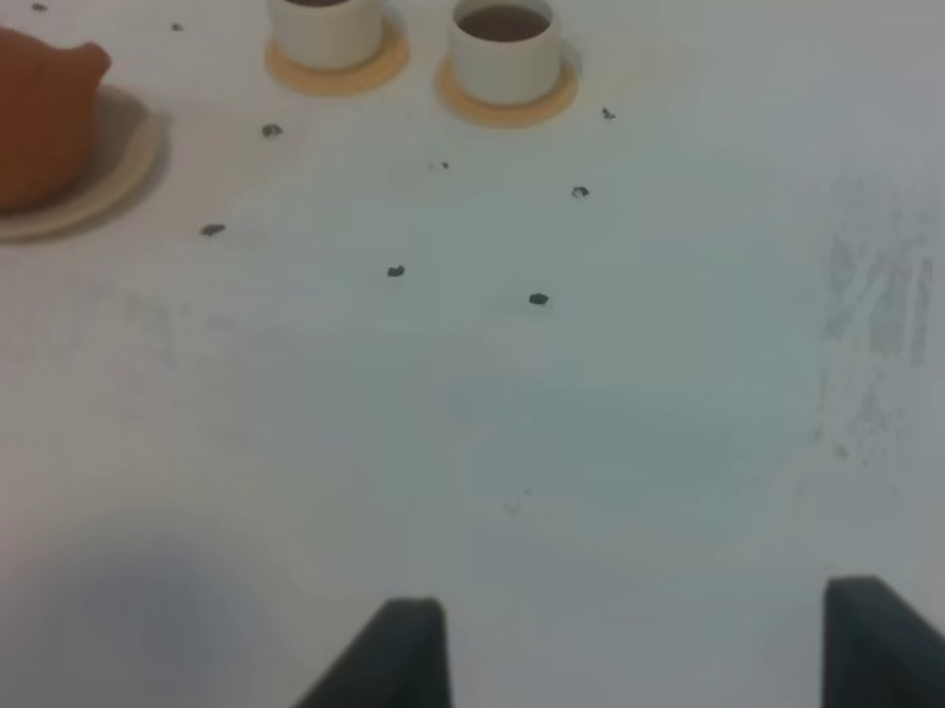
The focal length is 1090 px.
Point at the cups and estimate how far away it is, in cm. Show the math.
Location: (326, 10)
Endpoints: (270, 12), (383, 12)
Span in the image = 383 − 270 = 113 px
True span ≈ 5.5 cm
Distance = focal length × true span / span in the image = 1090 × 5.5 / 113 = 53.1 cm
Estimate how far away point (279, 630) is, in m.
0.374
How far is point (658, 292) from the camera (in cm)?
48.1
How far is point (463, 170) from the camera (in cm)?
53.2
